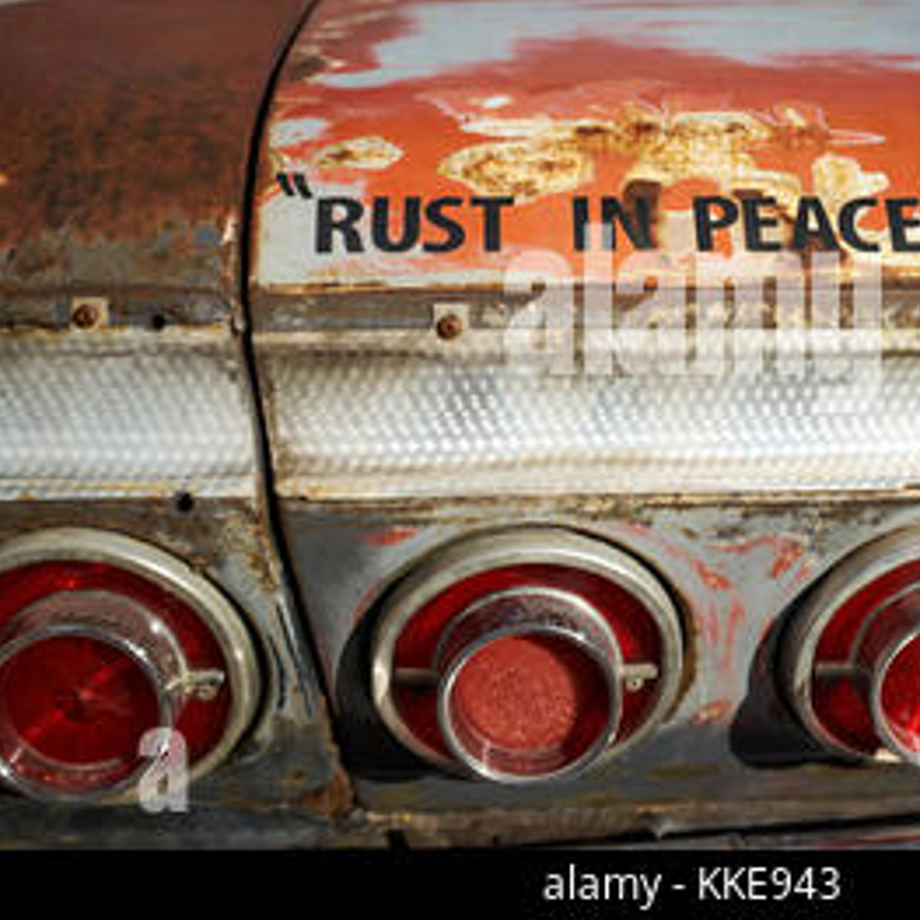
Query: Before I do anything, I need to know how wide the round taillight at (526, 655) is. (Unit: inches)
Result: 5.5 in
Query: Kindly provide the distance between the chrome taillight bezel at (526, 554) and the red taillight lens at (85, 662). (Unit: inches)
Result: 7.9 in
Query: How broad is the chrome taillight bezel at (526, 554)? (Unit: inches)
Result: 5.4 in
